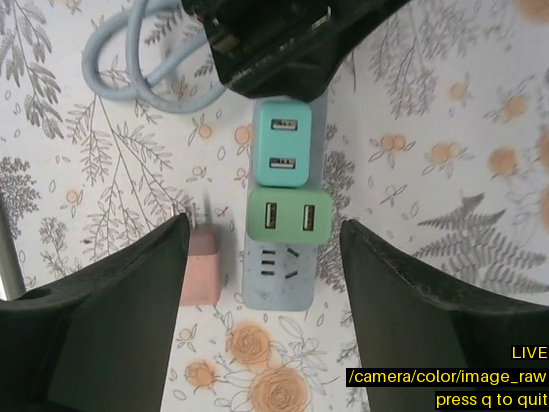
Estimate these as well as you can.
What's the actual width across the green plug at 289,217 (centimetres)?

2.6

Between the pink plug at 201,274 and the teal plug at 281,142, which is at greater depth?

pink plug

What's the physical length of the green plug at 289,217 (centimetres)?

4.0

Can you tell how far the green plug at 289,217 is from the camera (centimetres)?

18.2

